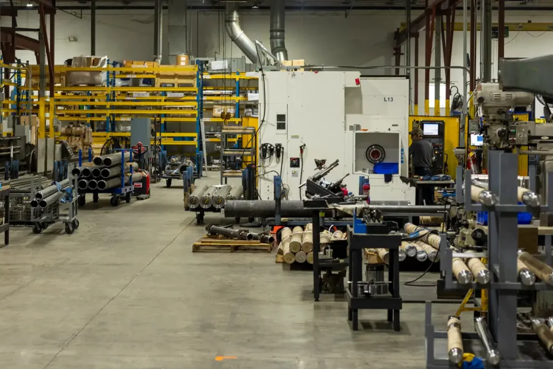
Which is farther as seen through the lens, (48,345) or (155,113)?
(155,113)

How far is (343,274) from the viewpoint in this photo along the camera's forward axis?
583cm

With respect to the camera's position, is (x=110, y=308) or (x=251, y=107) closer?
(x=110, y=308)

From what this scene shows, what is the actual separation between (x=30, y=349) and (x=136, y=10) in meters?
21.3

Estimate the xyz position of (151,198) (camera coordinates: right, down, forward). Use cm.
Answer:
(-263, 30, 1372)

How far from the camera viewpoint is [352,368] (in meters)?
4.02

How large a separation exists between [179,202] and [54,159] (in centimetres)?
380

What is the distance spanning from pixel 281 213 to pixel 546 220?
3.78 m

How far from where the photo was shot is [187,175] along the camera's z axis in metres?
10.1

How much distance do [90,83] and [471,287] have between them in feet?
56.7

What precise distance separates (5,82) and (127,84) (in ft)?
19.6

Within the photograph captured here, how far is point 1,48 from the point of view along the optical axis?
55.9 feet

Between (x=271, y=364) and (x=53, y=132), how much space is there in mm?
13777

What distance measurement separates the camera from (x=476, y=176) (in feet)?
13.1

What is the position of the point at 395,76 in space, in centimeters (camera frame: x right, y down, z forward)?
(177, -161, 975)

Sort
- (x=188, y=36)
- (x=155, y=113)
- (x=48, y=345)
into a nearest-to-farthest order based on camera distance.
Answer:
(x=48, y=345) < (x=155, y=113) < (x=188, y=36)

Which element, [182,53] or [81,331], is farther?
[182,53]

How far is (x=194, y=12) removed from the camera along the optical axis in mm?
23422

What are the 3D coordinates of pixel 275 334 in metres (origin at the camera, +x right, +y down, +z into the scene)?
(-0.01, 1.08, 4.72)

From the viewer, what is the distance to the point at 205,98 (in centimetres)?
2066

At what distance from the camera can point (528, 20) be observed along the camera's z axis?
74.7 feet

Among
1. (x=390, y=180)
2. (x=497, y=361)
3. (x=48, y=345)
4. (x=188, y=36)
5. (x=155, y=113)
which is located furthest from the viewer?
(x=188, y=36)

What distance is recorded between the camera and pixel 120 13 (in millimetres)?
23938
